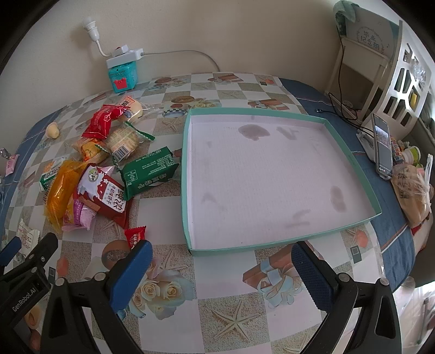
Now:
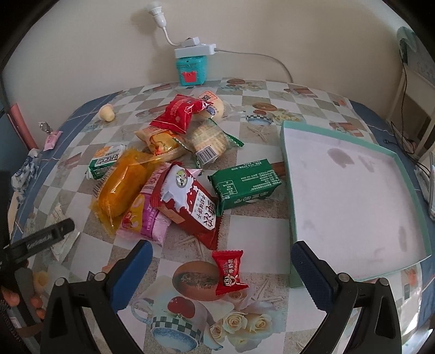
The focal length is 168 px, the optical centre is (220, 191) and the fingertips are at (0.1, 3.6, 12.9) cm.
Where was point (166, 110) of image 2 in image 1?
[91, 122]
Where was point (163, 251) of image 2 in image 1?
[94, 236]
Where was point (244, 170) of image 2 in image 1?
[146, 159]
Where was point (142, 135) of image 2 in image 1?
[76, 146]
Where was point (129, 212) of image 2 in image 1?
[66, 209]
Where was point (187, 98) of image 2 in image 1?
[108, 107]
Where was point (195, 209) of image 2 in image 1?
[105, 197]
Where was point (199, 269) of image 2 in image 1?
[118, 247]
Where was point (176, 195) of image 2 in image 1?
[88, 187]
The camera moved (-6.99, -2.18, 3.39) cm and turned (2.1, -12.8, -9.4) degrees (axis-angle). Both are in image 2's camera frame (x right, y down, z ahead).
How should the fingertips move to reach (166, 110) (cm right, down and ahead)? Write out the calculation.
Same point in image 1: (91, 122)
Lens distortion: too large to triangulate
Depth by eye ≈ 21.9 cm
Right of the camera ≈ -8.0 cm
Down from the camera ≈ -12.0 cm
From the fingertips = (right, down, depth) - fingertips = (-8.0, -12.0, 21.9) - (0.1, 3.6, 12.9) = (-8.1, -15.6, 9.0) cm
Between the fingers? no
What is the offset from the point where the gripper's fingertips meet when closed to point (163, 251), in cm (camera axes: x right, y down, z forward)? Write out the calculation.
Same point in image 1: (94, 236)
Lens distortion: large, but it mostly cancels out here
With the camera's turn undone = (94, 236) rotated by (-2.1, 12.8, 9.4) degrees = (139, 221)
Disparity in y = 221 - 251 = -30 px
Pixels from centre = 221 - 191 = 30 px
Depth = (focal length · move down - pixels from centre · move ahead) / disparity = (168 · (-2.18) - 30 · 3.39) / (-30) = (-366.24 - 101.7) / (-30) = -467.94 / (-30) = 15.6 cm
Right of the camera ≈ -5.8 cm
Down from the camera ≈ 6.0 cm
From the fingertips = (right, down, depth) - fingertips = (-5.8, 6.0, 15.6) - (0.1, 3.6, 12.9) = (-5.9, 2.4, 2.7) cm
Between the fingers? no
